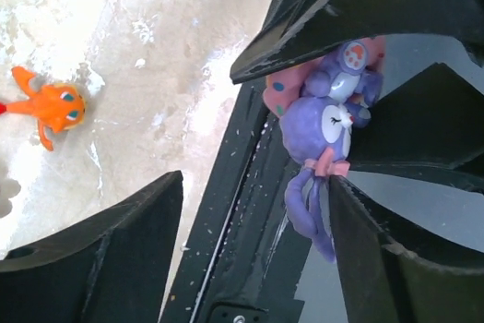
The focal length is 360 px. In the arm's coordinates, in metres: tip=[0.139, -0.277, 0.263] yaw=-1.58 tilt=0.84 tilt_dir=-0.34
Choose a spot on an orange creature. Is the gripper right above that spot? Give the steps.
Orange creature: pixel (58, 106)
Spot straight below the gripper: (182, 129)
Gap right in the image ≈ -0.105 m
Gap up in the image ≈ 0.026 m
Image right, in the arm's axes = (cos(yaw), sin(yaw)) = (cos(-1.58), sin(-1.58)) = (-0.009, -1.000)
Image up, in the arm's axes = (-sin(yaw), cos(yaw)) = (1.000, -0.009)
Move = gap right * image right + gap up * image up = -0.105 * (-0.009, -1.000) + 0.026 * (1.000, -0.009) = (0.027, 0.105) m
Goal = tip + move = (0.139, -0.277) + (0.027, 0.105) = (0.166, -0.172) m
Distance to move = sqrt(0.027^2 + 0.105^2) = 0.108 m
Lined up (within 0.02 m)? 0.108 >= 0.02, so no
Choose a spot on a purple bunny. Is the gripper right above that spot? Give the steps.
Purple bunny: pixel (316, 125)
Spot straight below the gripper: (182, 129)
Gap right in the image ≈ 0.021 m
Gap up in the image ≈ 0.022 m
Image right, in the arm's axes = (cos(yaw), sin(yaw)) = (cos(-1.58), sin(-1.58)) = (-0.009, -1.000)
Image up, in the arm's axes = (-sin(yaw), cos(yaw)) = (1.000, -0.009)
Move = gap right * image right + gap up * image up = 0.021 * (-0.009, -1.000) + 0.022 * (1.000, -0.009) = (0.022, -0.021) m
Goal = tip + move = (0.139, -0.277) + (0.022, -0.021) = (0.161, -0.298) m
Distance to move = sqrt(0.022^2 + (-0.021)^2) = 0.030 m
Lined up (within 0.02 m)? 0.030 >= 0.02, so no
